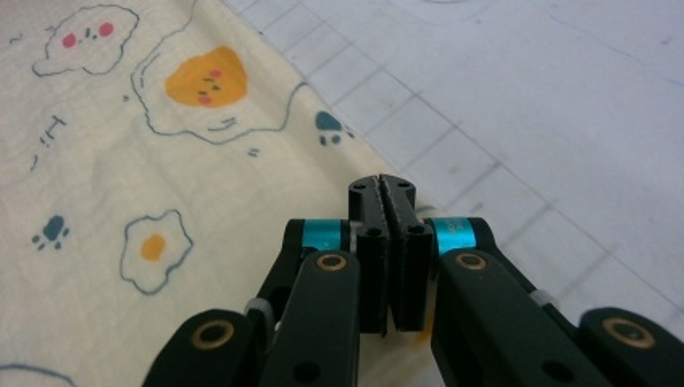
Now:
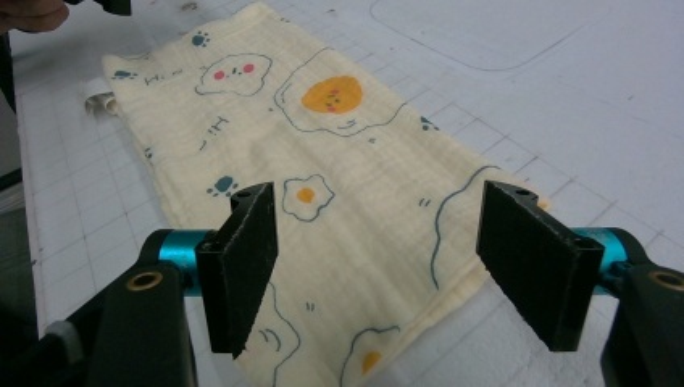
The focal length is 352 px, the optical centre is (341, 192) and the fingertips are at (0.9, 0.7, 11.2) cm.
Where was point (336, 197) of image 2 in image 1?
[194, 249]
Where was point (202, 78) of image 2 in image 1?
[47, 46]
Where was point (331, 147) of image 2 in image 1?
[196, 162]
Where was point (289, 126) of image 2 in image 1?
[145, 127]
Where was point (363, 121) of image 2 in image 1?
[247, 122]
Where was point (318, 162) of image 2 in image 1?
[176, 188]
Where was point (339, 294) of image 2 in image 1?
out of view
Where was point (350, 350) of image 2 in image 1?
out of view
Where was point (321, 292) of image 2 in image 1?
out of view
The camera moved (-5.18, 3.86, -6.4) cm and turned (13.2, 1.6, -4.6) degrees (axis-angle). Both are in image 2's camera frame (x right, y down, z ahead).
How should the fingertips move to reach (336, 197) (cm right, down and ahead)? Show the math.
Match in image 1: (194, 249)
Lens distortion: small
With the camera's turn undone = (194, 249) rotated by (-13.2, -1.6, 4.6) degrees = (165, 325)
Disparity in x = 165 − 336 = -171 px
Pixels from centre = 165 − 341 = -176 px
Depth = (focal length × move right − pixels from centre × move ahead) / disparity = (352 × (-5.18) − (-176) × (-6.4)) / (-171) = (-1823.36 − 1126.4) / (-171) = -2949.76 / (-171) = 17.3 cm
Right of the camera = (x − centre x) × depth / focal length = (336 − 341) × 17.3 / 352 = -0.2 cm
Down from the camera = (y − centre y) × depth / focal length = (197 − 192) × 17.3 / 352 = 0.2 cm
Offset = (right, down, depth) − fingertips = (-0.2, 0.2, 17.3) − (0.9, 0.7, 11.2) = (-1.1, -0.5, 6.1) cm
Between the fingers? no
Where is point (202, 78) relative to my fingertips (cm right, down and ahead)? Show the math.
Match in image 1: (47, 46)
Lens distortion: small
With the camera's turn undone = (47, 46) rotated by (-13.2, -1.6, 4.6) degrees = (61, 110)
Disparity in x = 61 − 202 = -141 px
Pixels from centre = 61 − 341 = -280 px
Depth = (focal length × move right − pixels from centre × move ahead) / disparity = (352 × (-5.18) − (-280) × (-6.4)) / (-141) = (-1823.36 − 1792) / (-141) = -3615.36 / (-141) = 25.6 cm
Right of the camera = (x − centre x) × depth / focal length = (202 − 341) × 25.6 / 352 = -10.1 cm
Down from the camera = (y − centre y) × depth / focal length = (78 − 192) × 25.6 / 352 = -8.3 cm
Offset = (right, down, depth) − fingertips = (-10.1, -8.3, 25.6) − (0.9, 0.7, 11.2) = (-11.0, -9.0, 14.4) cm
Between the fingers? no
